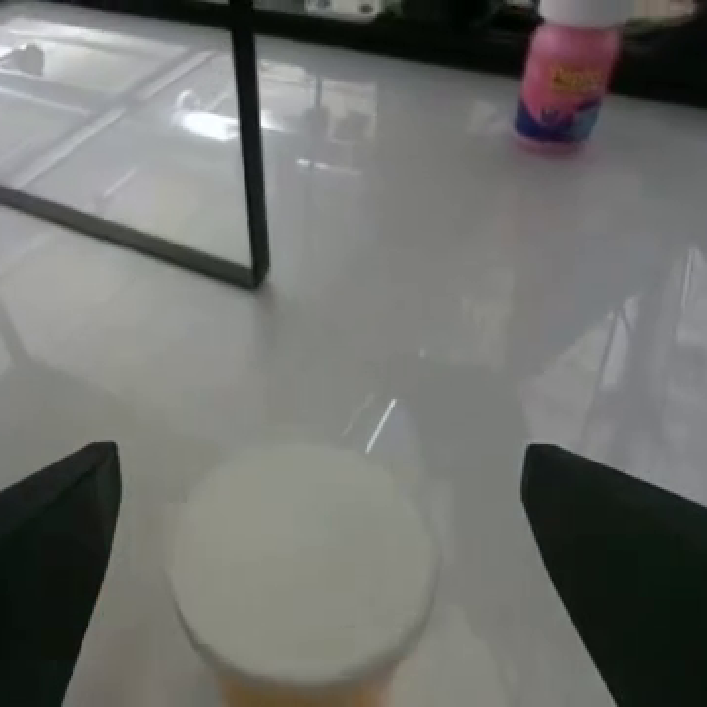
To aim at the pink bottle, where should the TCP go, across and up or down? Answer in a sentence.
Jog 126 mm to the right and 77 mm up.

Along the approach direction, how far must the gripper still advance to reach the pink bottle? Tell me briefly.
Close to 218 mm.

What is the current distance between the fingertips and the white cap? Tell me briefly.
Close to 16 mm.

